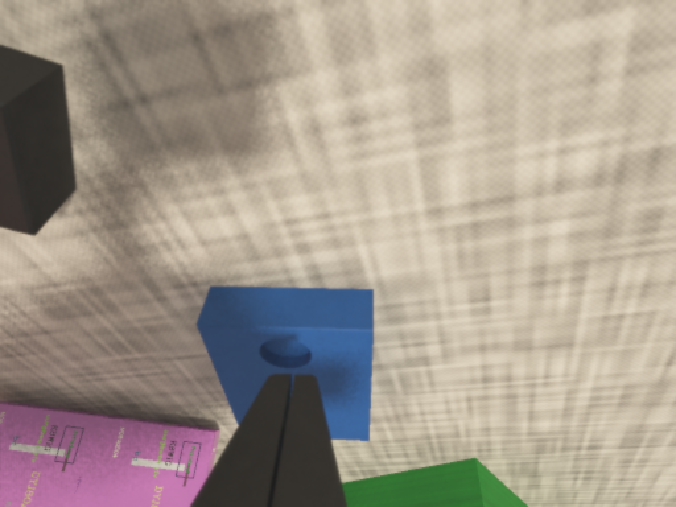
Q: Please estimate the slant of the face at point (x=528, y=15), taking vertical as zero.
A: 90 deg
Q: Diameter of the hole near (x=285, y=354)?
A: 1.7 centimeters
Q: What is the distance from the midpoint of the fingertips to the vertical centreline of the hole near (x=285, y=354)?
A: 2.1 centimeters
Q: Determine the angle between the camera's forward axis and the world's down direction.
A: 43 deg
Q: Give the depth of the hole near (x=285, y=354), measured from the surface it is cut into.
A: 0.4 centimeters
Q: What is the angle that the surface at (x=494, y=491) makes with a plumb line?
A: 0 deg
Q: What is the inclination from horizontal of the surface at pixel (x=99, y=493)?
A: 64 deg
